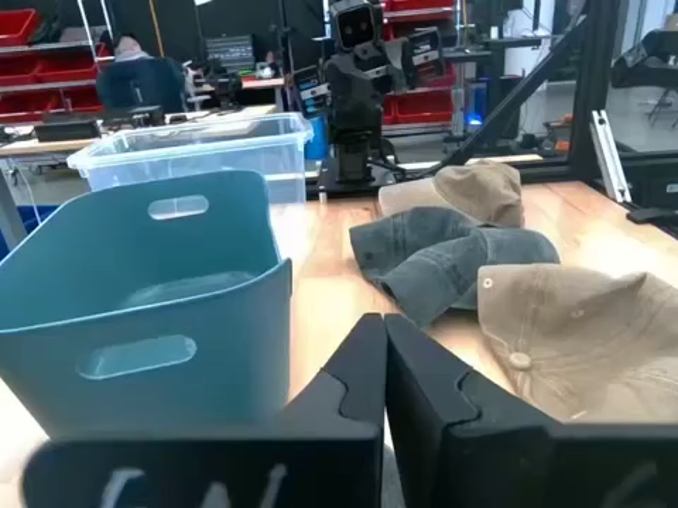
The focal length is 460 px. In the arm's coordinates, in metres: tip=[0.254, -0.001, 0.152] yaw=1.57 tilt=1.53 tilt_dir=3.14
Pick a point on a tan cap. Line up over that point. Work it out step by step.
Tan cap: at (608, 339)
Spot straight below the gripper: below the picture
Gap right in the picture ≈ 0.171 m
Gap up in the picture ≈ 0.185 m
Picture right, in the arm's axes = (cos(yaw), sin(yaw)) = (cos(1.57), sin(1.57)) = (0.001, 1.000)
Picture up, in the arm's axes = (-sin(yaw), cos(yaw)) = (-1.000, 0.001)
Move = gap right × picture right + gap up × picture up = 0.171 × (0.001, 1.000) + 0.185 × (-1.000, 0.001) = (-0.185, 0.171) m
New position = tip + move = (0.254, -0.001) + (-0.185, 0.171) = (0.069, 0.170) m
Distance to move = √((-0.185)² + 0.171²) = 0.252 m
Lined up before moving (within 0.02 m)? 0.252 ≥ 0.02, so no
